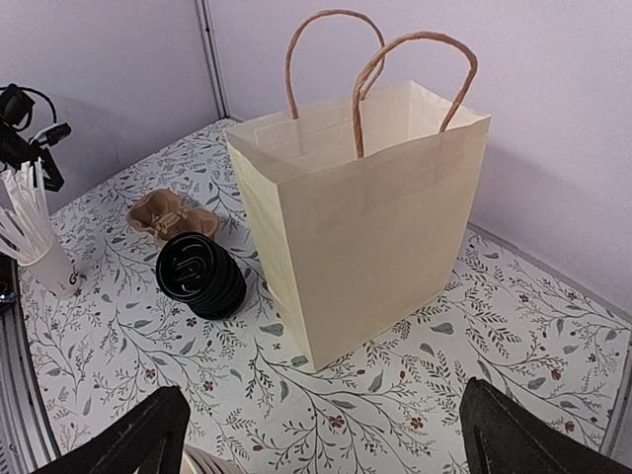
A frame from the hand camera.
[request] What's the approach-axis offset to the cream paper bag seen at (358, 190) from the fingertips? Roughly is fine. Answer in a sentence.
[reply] The remaining forward travel before the fingers are even with the cream paper bag seen at (358, 190) is 0.16 metres.
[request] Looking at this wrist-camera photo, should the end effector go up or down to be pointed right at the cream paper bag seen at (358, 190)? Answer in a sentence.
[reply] Seen from the hand camera, aiming at the cream paper bag seen at (358, 190) calls for a shift up.
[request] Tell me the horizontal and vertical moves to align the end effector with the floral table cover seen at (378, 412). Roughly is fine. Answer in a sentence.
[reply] Depth aside, aligning with the floral table cover seen at (378, 412) needs a move of 0.07 metres to the right and 0.24 metres down.
